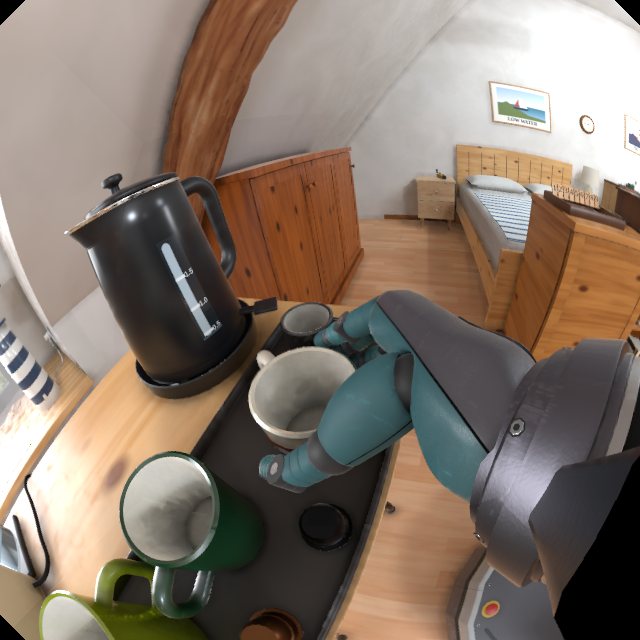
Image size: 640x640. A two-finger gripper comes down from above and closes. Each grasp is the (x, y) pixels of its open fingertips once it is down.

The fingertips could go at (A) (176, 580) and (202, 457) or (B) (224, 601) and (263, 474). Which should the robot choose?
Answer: A

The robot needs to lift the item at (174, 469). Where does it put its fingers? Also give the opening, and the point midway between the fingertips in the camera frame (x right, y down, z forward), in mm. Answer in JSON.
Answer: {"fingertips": [[173, 579], [214, 459]], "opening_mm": 90, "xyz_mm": [-78, 122, 115]}

